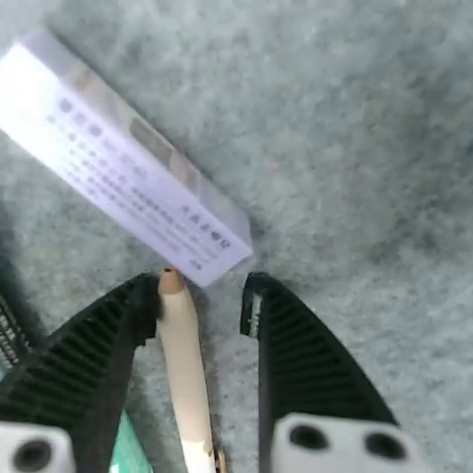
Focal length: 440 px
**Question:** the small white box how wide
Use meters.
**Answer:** 0.022

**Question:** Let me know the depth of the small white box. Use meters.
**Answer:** 0.085

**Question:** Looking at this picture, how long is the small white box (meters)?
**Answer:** 0.065

